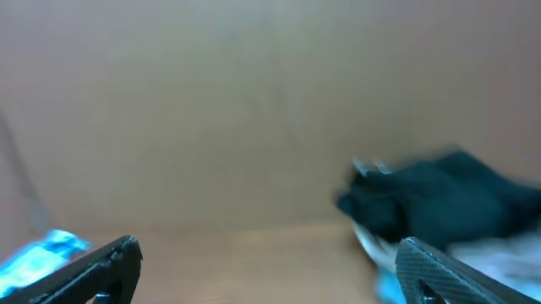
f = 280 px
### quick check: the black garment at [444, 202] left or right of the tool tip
right

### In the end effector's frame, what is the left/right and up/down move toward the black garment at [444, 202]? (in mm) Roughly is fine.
right 219 millimetres / down 129 millimetres

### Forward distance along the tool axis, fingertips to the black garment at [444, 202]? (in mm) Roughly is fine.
about 213 millimetres

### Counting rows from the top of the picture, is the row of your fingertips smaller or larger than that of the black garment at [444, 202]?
larger

